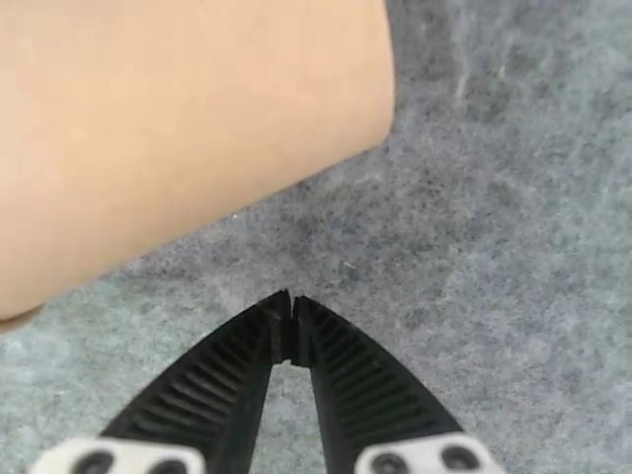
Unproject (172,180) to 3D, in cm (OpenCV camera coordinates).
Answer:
(-2.6, -1.0, 7.5)

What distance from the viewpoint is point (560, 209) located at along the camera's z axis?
0.134 metres

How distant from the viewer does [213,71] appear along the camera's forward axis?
0.226 ft

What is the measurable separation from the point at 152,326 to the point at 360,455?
0.275 ft

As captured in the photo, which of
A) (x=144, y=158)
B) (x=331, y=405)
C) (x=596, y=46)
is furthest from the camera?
(x=596, y=46)

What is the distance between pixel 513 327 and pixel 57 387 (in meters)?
0.145

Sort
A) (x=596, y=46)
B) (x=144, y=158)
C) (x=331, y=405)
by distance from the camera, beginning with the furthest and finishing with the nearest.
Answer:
(x=596, y=46) → (x=331, y=405) → (x=144, y=158)

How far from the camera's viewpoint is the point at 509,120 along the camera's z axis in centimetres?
12.8

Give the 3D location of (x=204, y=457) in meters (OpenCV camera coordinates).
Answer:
(-0.020, 0.037, 0.075)

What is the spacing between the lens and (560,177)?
0.132 meters

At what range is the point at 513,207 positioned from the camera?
13.4 cm

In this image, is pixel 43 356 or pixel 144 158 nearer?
pixel 144 158

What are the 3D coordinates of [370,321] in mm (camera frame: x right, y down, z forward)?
(14, 26, 140)

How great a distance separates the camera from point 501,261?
13.8 cm

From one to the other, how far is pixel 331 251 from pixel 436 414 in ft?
0.197

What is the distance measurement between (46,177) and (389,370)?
7.4 centimetres

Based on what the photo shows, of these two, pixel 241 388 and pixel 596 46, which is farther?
pixel 596 46

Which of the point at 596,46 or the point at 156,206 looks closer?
the point at 156,206

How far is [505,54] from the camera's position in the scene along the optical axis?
124 millimetres

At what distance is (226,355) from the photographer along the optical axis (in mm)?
101

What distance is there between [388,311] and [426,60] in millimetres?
74

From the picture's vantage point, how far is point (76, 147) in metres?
0.063
